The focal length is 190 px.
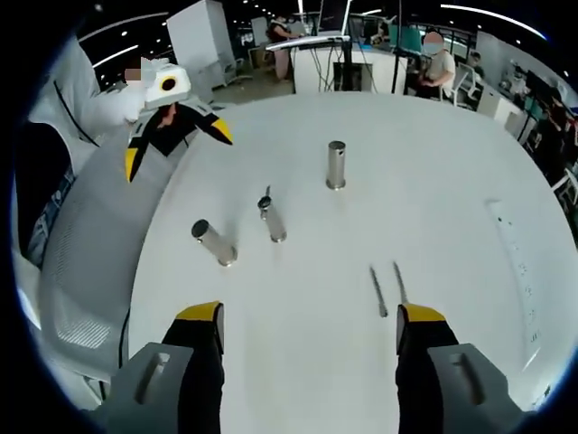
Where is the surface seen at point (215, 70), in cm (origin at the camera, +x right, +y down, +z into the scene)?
(-166.4, -295.8, 262.8)

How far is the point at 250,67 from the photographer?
3.346m

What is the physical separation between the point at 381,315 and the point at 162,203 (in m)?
0.366

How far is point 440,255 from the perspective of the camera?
0.177 metres

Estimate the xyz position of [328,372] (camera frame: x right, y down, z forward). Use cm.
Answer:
(2.5, 13.4, 13.1)

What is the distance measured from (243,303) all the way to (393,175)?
255mm

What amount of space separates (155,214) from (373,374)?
0.379m

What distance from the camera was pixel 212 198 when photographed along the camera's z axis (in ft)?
0.866

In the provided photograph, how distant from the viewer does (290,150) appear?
306 millimetres

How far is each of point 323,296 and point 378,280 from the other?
57 millimetres

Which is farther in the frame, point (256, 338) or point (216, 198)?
point (216, 198)

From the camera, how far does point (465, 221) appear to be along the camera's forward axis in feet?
0.637

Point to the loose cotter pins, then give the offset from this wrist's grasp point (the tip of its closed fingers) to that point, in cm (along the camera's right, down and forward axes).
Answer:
(379, 293), offset (7.4, 0.8, 4.2)

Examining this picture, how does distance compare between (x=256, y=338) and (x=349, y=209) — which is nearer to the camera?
(x=256, y=338)

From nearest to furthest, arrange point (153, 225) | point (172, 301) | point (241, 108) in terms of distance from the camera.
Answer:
point (172, 301) → point (153, 225) → point (241, 108)

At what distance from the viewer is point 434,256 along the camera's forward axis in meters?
0.178

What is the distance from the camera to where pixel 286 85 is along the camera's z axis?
247.6cm

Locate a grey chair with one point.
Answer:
(81,272)

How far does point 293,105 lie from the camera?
42.2 centimetres
